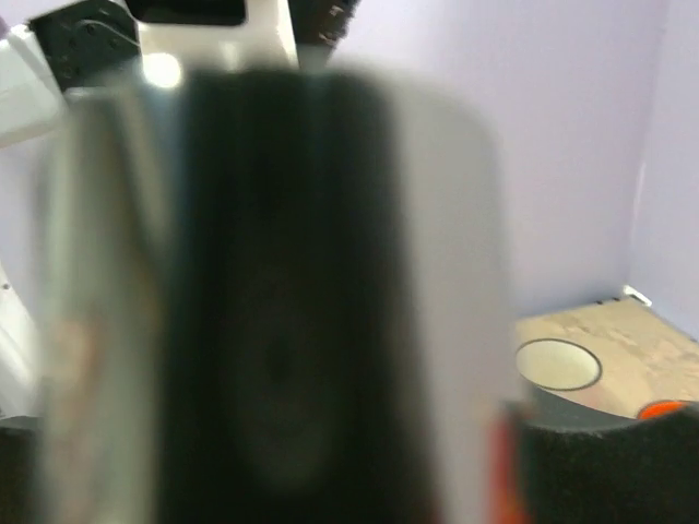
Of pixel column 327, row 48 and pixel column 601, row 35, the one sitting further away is pixel column 601, row 35.
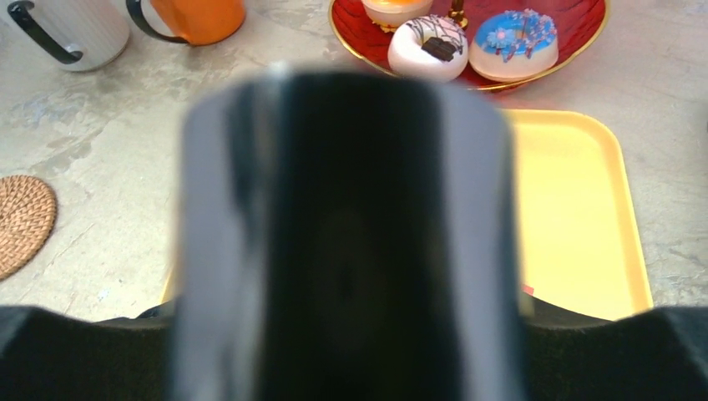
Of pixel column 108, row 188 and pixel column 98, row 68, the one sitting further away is pixel column 98, row 68.
